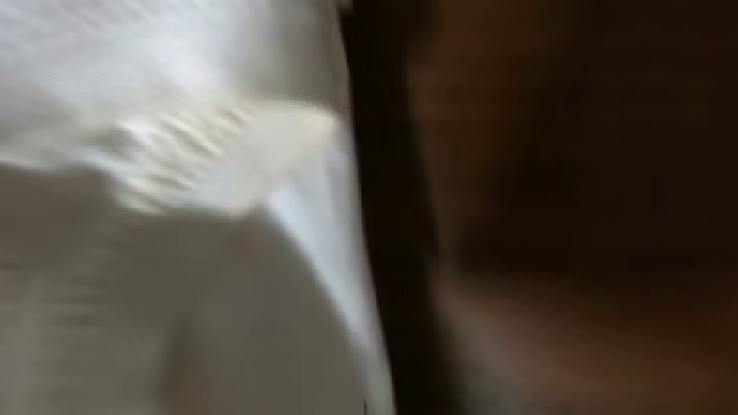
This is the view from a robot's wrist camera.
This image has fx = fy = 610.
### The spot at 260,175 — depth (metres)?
0.135 metres

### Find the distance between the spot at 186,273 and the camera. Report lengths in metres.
0.141 metres

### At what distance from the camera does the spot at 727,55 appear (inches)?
4.6 inches

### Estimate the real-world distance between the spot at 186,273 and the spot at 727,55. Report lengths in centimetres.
12.0 centimetres

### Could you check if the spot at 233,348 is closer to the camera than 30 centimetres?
yes

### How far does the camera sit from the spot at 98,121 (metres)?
0.140 metres

